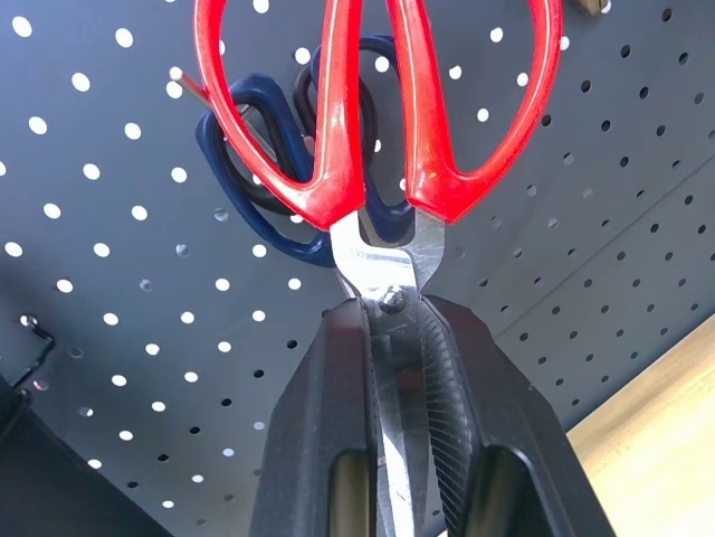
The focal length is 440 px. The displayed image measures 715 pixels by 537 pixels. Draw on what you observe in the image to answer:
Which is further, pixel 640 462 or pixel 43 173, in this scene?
pixel 640 462

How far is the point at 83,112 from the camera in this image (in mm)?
164

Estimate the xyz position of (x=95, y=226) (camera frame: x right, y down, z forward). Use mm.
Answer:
(-108, -19, 179)

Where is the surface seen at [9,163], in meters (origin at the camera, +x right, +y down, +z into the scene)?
(-0.132, -0.041, 0.165)

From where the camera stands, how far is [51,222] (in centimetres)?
17.5

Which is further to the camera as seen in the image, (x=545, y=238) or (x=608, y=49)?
(x=545, y=238)

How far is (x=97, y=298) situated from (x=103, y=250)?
0.023 m

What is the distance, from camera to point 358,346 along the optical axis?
74 millimetres

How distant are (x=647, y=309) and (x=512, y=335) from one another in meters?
0.100

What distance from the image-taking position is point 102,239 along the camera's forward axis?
182mm

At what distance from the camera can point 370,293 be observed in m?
0.096

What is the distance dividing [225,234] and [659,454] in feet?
0.869

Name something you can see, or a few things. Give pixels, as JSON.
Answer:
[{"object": "dark blue scissors", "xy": [225, 171]}]

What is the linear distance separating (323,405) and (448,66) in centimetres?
16.6

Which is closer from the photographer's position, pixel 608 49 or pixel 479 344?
pixel 479 344

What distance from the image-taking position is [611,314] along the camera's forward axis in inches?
10.81

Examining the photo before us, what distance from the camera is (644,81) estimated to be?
213mm

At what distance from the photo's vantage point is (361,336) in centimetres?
7.7
